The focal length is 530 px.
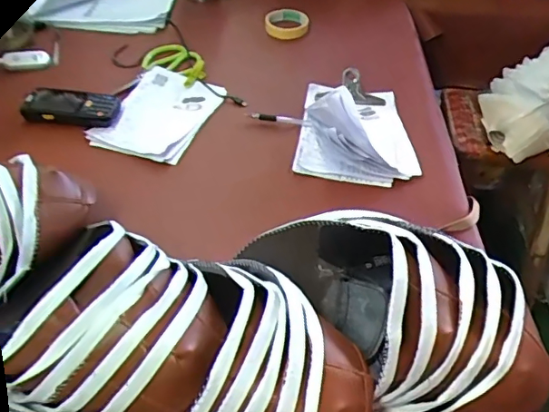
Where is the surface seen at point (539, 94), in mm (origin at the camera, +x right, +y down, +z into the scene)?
(529, -222, 1059)

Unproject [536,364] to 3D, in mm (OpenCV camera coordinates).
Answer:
(242, 146, 490)

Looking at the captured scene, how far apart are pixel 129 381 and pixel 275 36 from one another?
88.1 centimetres

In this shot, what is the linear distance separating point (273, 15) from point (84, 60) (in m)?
0.402

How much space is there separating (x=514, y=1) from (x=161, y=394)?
45.59 inches

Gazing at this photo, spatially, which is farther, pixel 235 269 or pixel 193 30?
pixel 193 30

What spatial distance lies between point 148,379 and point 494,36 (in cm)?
112.5

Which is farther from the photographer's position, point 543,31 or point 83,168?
point 543,31

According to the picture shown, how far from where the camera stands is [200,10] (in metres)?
1.304

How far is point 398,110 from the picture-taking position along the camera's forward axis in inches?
35.37

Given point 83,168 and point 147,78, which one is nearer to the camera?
point 83,168

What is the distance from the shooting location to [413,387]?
0.498m

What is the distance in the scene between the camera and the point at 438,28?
1.199 m

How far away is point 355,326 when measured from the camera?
0.561m

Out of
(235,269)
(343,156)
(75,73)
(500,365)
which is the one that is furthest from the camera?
(75,73)

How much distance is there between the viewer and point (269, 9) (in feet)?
3.757

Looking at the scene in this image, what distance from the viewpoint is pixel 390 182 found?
2.529ft

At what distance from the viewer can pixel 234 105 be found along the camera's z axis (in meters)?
0.908

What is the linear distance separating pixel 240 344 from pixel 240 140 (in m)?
0.433

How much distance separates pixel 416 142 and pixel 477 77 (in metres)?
0.506

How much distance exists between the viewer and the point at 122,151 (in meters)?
0.842

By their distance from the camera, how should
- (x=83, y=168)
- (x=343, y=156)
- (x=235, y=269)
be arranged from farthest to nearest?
(x=83, y=168), (x=343, y=156), (x=235, y=269)

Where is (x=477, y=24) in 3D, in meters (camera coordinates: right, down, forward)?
(0.461, -0.412, 1.201)
